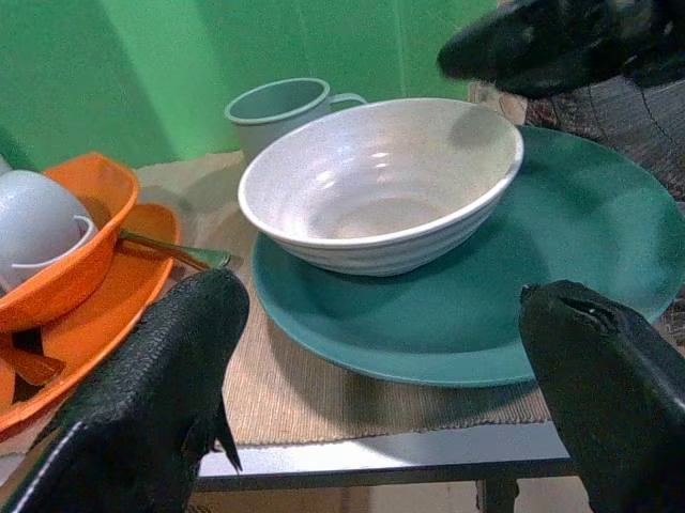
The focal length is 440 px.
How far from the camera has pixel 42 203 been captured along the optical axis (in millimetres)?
281

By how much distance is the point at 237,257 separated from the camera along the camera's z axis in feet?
1.01

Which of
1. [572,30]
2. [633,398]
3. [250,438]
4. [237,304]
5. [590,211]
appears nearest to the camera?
[633,398]

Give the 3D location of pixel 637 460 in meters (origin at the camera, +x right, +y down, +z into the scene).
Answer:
(0.044, 0.031, 0.065)

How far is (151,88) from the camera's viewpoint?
41.4cm

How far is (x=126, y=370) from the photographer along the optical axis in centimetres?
6.1

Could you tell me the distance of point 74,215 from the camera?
11.29 inches

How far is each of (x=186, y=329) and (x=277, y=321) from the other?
142 mm

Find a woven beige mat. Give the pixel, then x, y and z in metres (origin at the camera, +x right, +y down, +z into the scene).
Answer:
(320, 400), at (-0.012, 0.072, 0.215)

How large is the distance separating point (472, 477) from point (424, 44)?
13.67 inches

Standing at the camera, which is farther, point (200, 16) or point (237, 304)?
point (200, 16)

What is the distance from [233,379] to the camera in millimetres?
234

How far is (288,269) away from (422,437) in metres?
0.12

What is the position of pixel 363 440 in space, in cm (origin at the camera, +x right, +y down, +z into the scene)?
(0.8, 8.5, 19.8)

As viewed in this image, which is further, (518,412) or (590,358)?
(518,412)

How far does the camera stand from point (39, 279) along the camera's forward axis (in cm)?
24.7

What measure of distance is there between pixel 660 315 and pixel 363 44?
32.0cm

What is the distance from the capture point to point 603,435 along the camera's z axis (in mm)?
72
